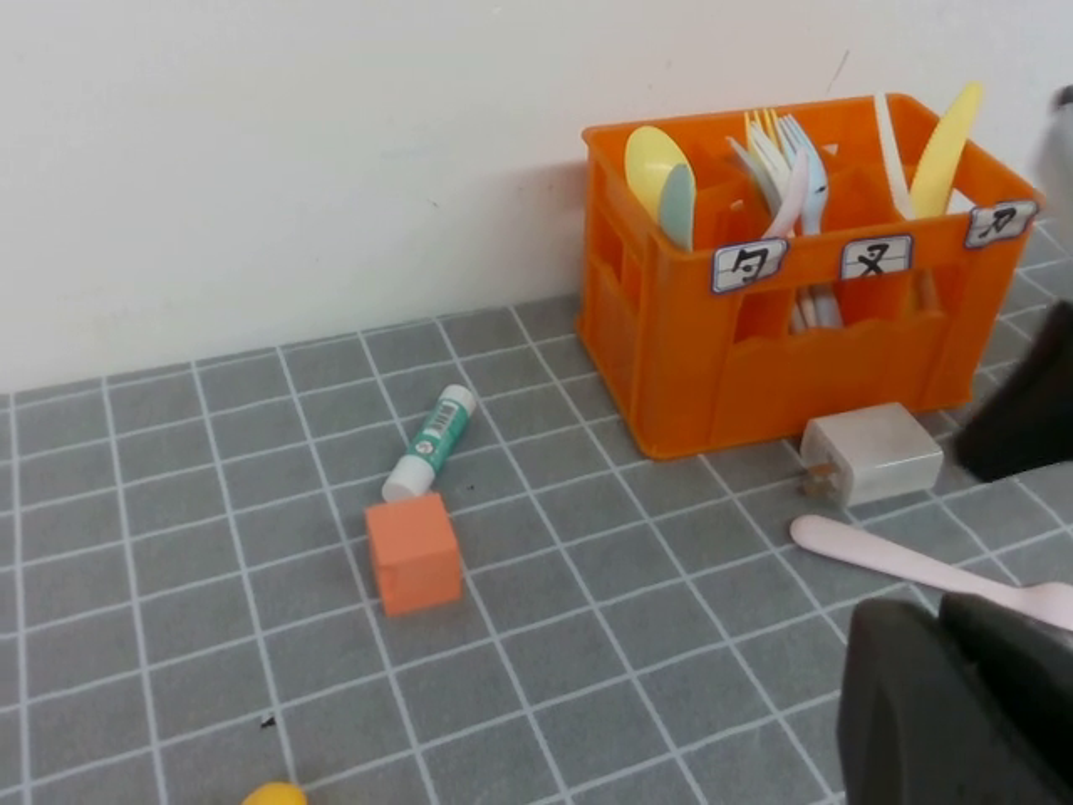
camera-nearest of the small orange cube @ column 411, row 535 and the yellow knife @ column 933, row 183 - the small orange cube
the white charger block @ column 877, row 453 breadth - 63 mm
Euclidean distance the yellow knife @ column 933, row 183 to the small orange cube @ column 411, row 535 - 338 mm
